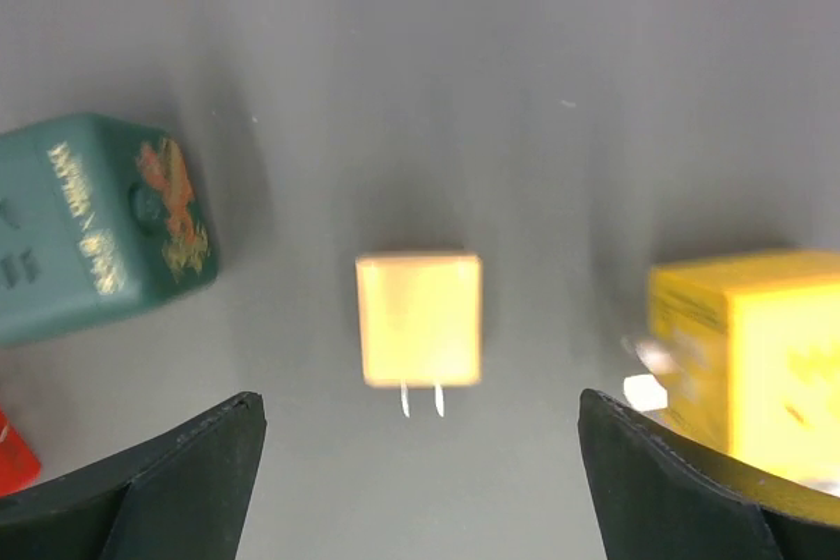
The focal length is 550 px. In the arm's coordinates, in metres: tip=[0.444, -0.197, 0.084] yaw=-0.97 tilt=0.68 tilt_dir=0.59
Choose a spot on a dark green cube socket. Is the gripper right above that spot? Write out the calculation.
Dark green cube socket: pixel (88, 230)
Where the gripper would land: (419, 373)
Error right in the image ≈ -0.090 m
Error up in the image ≈ 0.048 m
Image right, in the arm's axes = (cos(yaw), sin(yaw)) = (cos(-0.97), sin(-0.97)) = (0.565, -0.825)
Image up, in the arm's axes = (-sin(yaw), cos(yaw)) = (0.825, 0.565)
Move = error right * image right + error up * image up = -0.090 * (0.565, -0.825) + 0.048 * (0.825, 0.565) = (-0.011, 0.101) m
Goal = tip + move = (0.444, -0.197) + (-0.011, 0.101) = (0.433, -0.096) m
Distance to move = sqrt((-0.011)^2 + 0.101^2) = 0.102 m
Lined up (within 0.02 m)? 0.102 >= 0.02, so no
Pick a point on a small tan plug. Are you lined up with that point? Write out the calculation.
Small tan plug: pixel (417, 318)
Where the gripper would land: (419, 373)
Error right in the image ≈ -0.001 m
Error up in the image ≈ 0.019 m
Image right, in the arm's axes = (cos(yaw), sin(yaw)) = (cos(-0.97), sin(-0.97)) = (0.565, -0.825)
Image up, in the arm's axes = (-sin(yaw), cos(yaw)) = (0.825, 0.565)
Move = error right * image right + error up * image up = -0.001 * (0.565, -0.825) + 0.019 * (0.825, 0.565) = (0.015, 0.012) m
Goal = tip + move = (0.444, -0.197) + (0.015, 0.012) = (0.459, -0.185) m
Distance to move = sqrt(0.015^2 + 0.012^2) = 0.019 m
Lined up (within 0.02 m)? 0.019 < 0.02, so yes
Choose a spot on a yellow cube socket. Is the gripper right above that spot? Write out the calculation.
Yellow cube socket: pixel (757, 365)
Where the gripper would land: (419, 373)
Error right in the image ≈ 0.093 m
Error up in the image ≈ 0.009 m
Image right, in the arm's axes = (cos(yaw), sin(yaw)) = (cos(-0.97), sin(-0.97)) = (0.565, -0.825)
Image up, in the arm's axes = (-sin(yaw), cos(yaw)) = (0.825, 0.565)
Move = error right * image right + error up * image up = 0.093 * (0.565, -0.825) + 0.009 * (0.825, 0.565) = (0.060, -0.072) m
Goal = tip + move = (0.444, -0.197) + (0.060, -0.072) = (0.504, -0.269) m
Distance to move = sqrt(0.060^2 + (-0.072)^2) = 0.094 m
Lined up (within 0.02 m)? 0.094 >= 0.02, so no
